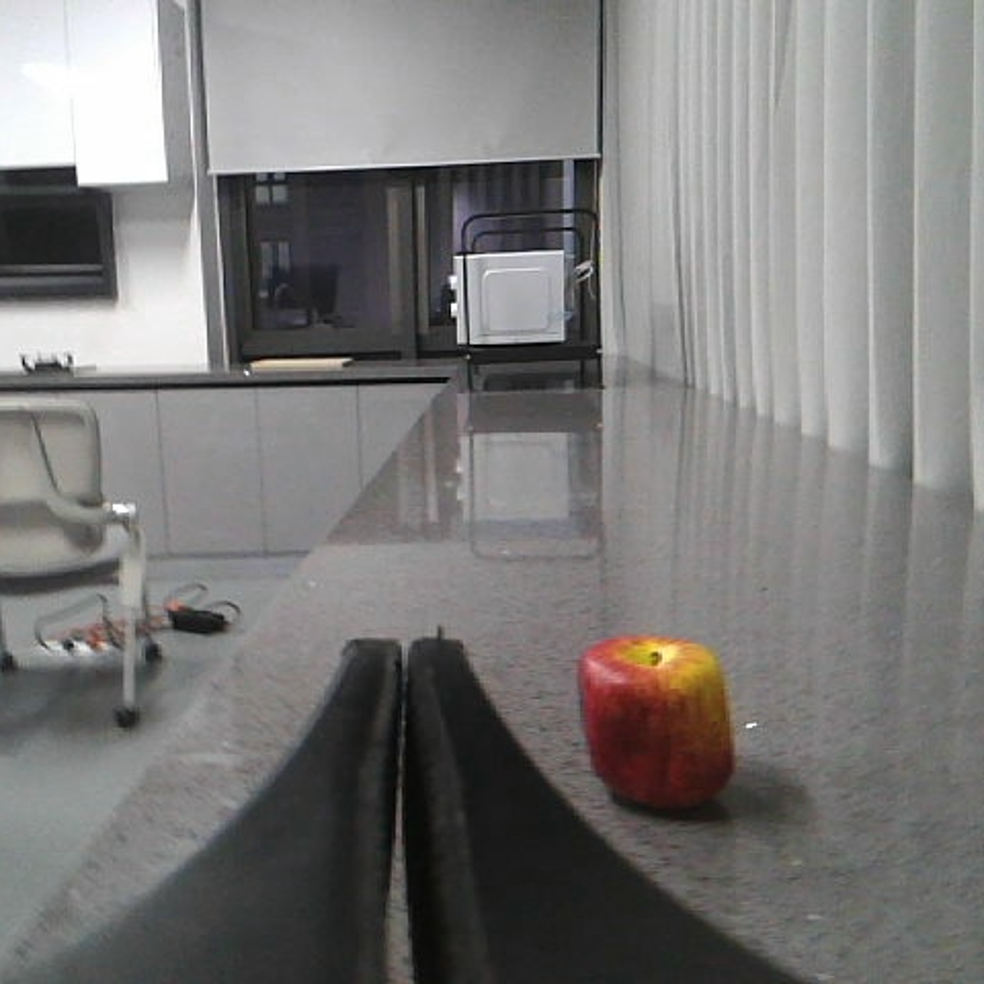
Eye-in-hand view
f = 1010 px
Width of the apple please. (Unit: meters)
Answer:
0.062 m
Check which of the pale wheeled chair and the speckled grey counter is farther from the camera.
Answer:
the pale wheeled chair
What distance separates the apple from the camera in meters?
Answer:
0.419 m
